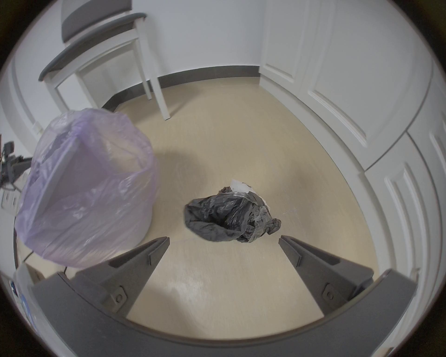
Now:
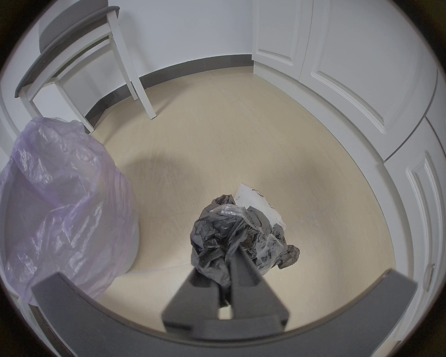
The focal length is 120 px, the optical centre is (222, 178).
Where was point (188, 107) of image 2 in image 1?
[199, 113]
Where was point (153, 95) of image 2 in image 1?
[167, 97]
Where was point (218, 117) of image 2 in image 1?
[224, 124]
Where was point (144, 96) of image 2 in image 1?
[160, 96]
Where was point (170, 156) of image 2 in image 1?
[182, 153]
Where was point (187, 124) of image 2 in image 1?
[197, 128]
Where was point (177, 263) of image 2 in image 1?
[181, 237]
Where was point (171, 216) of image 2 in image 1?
[180, 200]
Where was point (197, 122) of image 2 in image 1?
[206, 127]
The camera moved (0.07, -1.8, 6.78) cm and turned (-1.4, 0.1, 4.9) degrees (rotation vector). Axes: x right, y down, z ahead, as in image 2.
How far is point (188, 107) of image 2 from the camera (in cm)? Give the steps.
Match in image 1: (199, 113)
Lens distortion: too large to triangulate
Depth by eye ≈ 41.2 cm
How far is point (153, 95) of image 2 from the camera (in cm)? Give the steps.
Match in image 1: (167, 97)
Lens distortion: too large to triangulate
Depth by eye ≈ 52.6 cm
